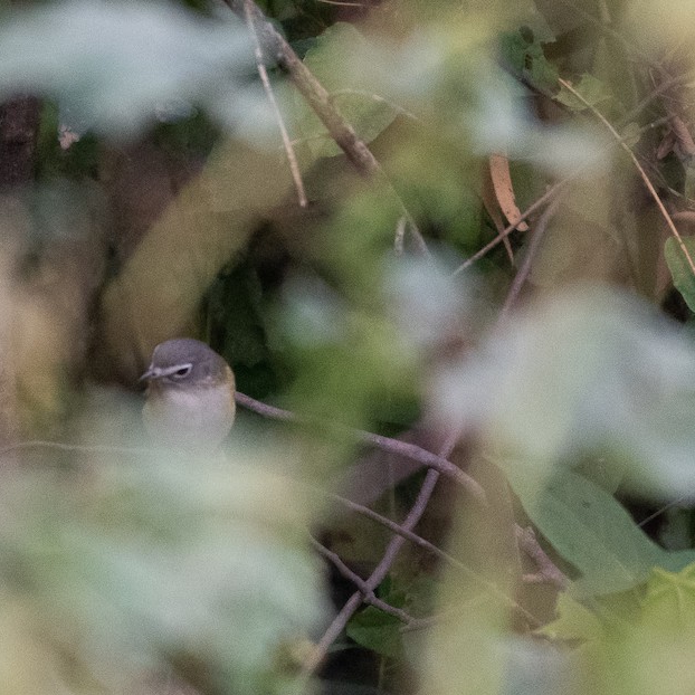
does the camera sit more than 250 cm from the bird located at (x=188, y=397)
Return a boolean. False
I'd like the distance from the camera to point (x=162, y=188). (in cm) Reply in plain English. It's about 97.4 cm away.
What distance separates the blurred green leaf located at (x=602, y=394) from the camera? (in cm) Reply in plain English. Estimated at 59.5 cm.
